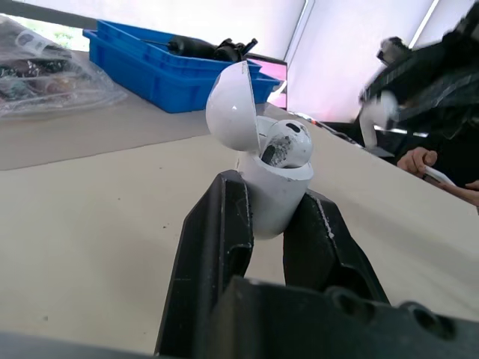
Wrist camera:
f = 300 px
the earbud near (x=288, y=147) grasp width - 13 mm
